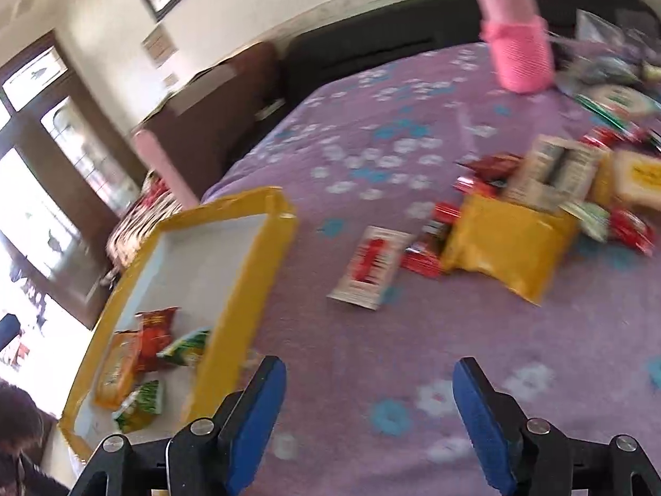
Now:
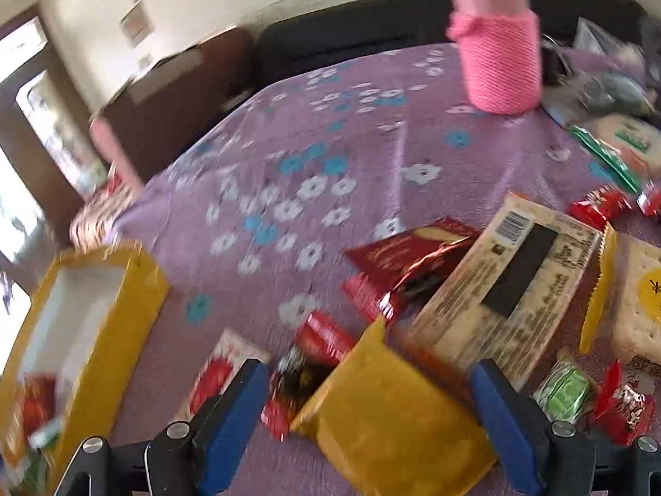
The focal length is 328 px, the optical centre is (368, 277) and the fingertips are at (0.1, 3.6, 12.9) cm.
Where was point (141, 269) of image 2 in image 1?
[281, 202]
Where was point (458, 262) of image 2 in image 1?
[521, 168]
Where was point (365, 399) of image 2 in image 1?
[494, 219]
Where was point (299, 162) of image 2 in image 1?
[391, 132]
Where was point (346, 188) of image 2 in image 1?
[434, 143]
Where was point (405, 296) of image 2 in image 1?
[495, 186]
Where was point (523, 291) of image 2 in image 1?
[561, 176]
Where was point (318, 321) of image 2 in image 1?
[444, 205]
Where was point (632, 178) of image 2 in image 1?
[621, 123]
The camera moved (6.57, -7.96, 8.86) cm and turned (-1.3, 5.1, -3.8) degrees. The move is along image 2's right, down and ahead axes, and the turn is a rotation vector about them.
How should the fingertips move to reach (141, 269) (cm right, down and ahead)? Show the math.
Same point in image 1: (281, 202)
Lens distortion: too large to triangulate
Depth ≈ 20.4 cm
Right of the camera ≈ -17.1 cm
Down from the camera ≈ -0.6 cm
Offset = (right, down, depth) - fingertips = (-17.1, -0.6, 20.4) - (0.1, 3.6, 12.9) = (-17.2, -4.2, 7.5) cm
Between the fingers? no
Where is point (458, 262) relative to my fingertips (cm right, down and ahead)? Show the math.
Same point in image 1: (521, 168)
Lens distortion: too large to triangulate
Depth ≈ 16.7 cm
Right of the camera ≈ 4.8 cm
Down from the camera ≈ -0.8 cm
Offset = (right, down, depth) - fingertips = (4.8, -0.8, 16.7) - (0.1, 3.6, 12.9) = (4.7, -4.4, 3.8) cm
Between the fingers? no
